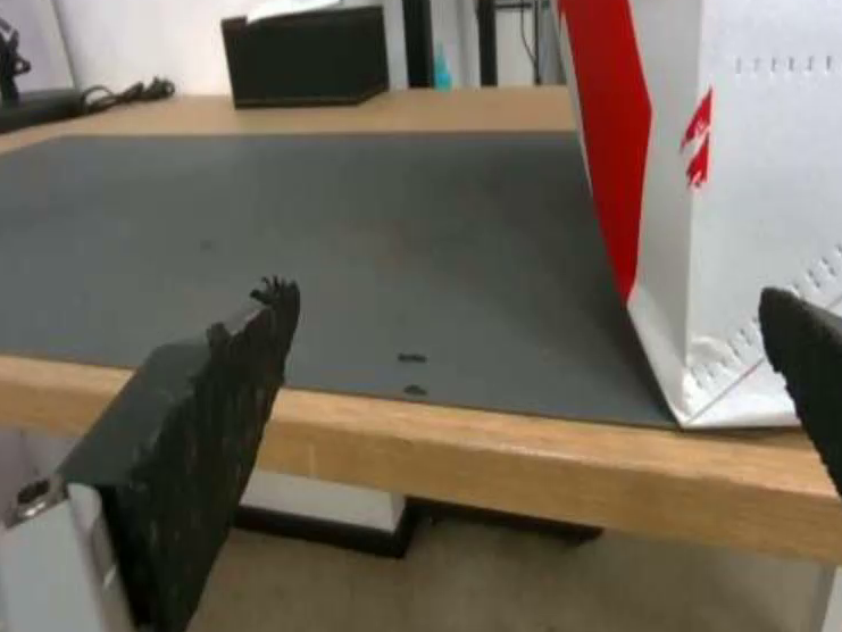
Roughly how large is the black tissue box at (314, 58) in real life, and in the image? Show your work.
Physical span ≈ 22.9 cm
Endpoints: (228, 66), (385, 53)
Apparent span = sqrt((385 - 228)^2 + (66 - 53)^2) = 158 px
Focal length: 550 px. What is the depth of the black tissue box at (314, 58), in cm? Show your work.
Depth = focal length * physical span / apparent span = 550 * 22.9 / 158 = 79.7 cm
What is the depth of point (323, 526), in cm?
124.8
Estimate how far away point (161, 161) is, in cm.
60.6
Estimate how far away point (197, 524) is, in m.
0.089
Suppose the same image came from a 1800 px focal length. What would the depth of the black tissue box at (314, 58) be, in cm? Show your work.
Depth = focal length * physical span / apparent span = 1800 * 22.9 / 158 = 260.9 cm
